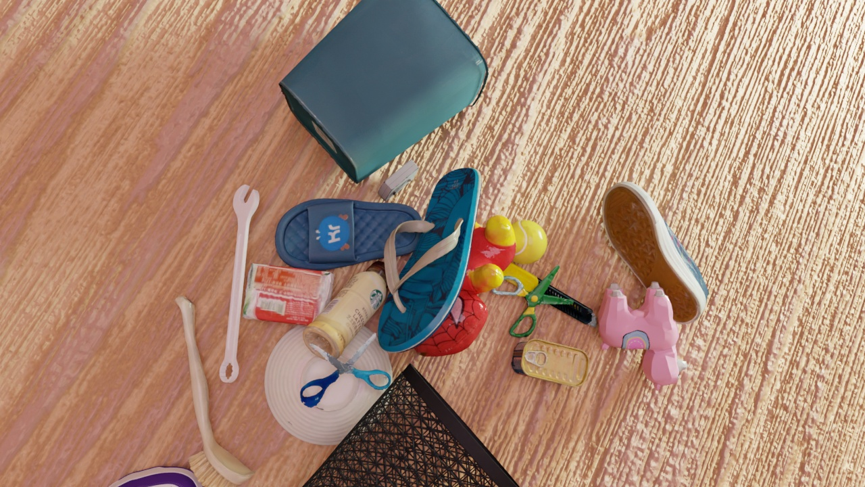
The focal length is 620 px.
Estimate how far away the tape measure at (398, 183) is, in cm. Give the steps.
Edge pixels: (379, 196), (417, 165)
Real span ~ 7.2 cm
Apparent span = sqrt((417 - 379)**2 + (196 - 165)**2) = 49 px
Depth = focal length * real span / apparent span = 620 * 7.2 / 49 = 91.1 cm
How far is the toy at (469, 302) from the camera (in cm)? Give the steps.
Edge pixels: (506, 217), (438, 356)
Real span ~ 21.5 cm
Apparent span = sqrt((506 - 438)**2 + (356 - 217)**2) = 155 px
Depth = focal length * real span / apparent span = 620 * 21.5 / 155 = 86.0 cm
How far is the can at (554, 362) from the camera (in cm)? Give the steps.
Edge pixels: (513, 353), (588, 371)
Real span ~ 11.1 cm
Apparent span = sqrt((588 - 513)**2 + (371 - 353)**2) = 77 px
Depth = focal length * real span / apparent span = 620 * 11.1 / 77 = 89.4 cm
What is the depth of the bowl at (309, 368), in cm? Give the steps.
Edge pixels: (264, 380), (391, 380)
Real span ~ 17.1 cm
Apparent span = 391 - 264 = 127 px
Depth = focal length * real span / apparent span = 620 * 17.1 / 127 = 83.5 cm
